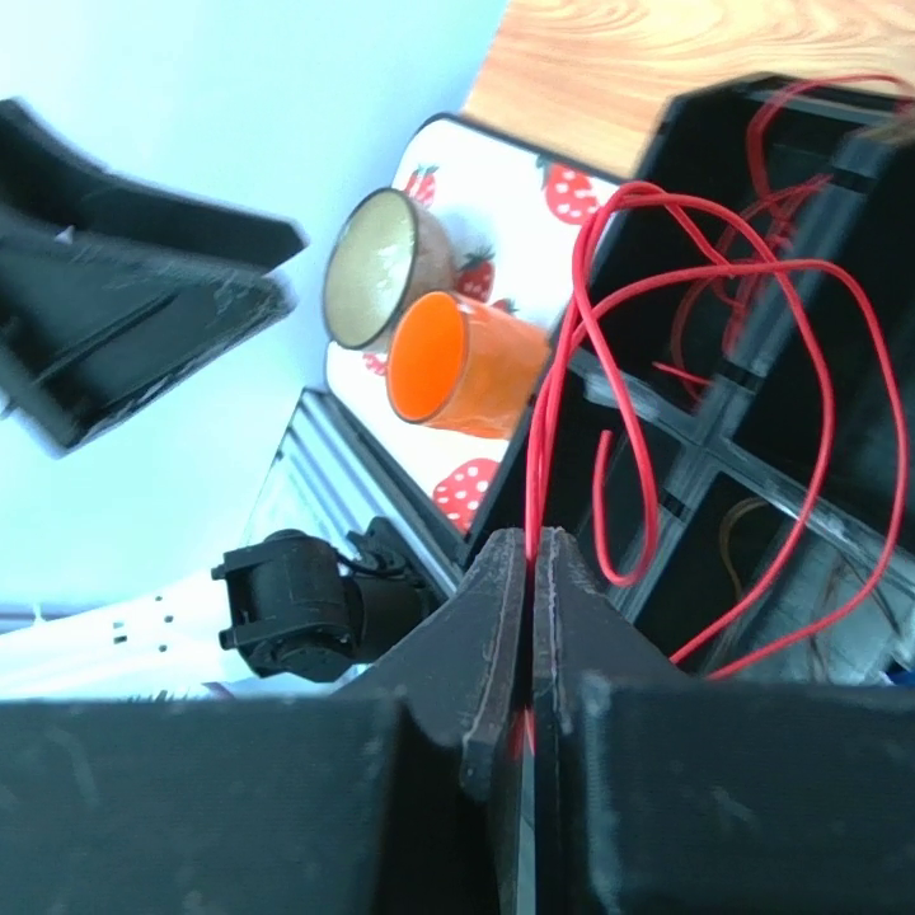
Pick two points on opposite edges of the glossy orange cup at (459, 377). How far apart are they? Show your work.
Real size ≈ 8.0 cm
Edges: (441, 427), (486, 305)
Size in the image = √((486 − 441)² + (427 − 305)²) = 130 px
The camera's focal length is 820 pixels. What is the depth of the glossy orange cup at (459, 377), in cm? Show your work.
Depth = focal length × real size / size in the image = 820 × 8.0 / 130 = 50.5 cm
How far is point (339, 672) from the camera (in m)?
0.535
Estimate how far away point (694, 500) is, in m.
0.361
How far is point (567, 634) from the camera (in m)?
0.094
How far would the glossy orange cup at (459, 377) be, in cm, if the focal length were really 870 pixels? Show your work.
Depth = focal length × real size / size in the image = 870 × 8.0 / 130 = 53.5 cm
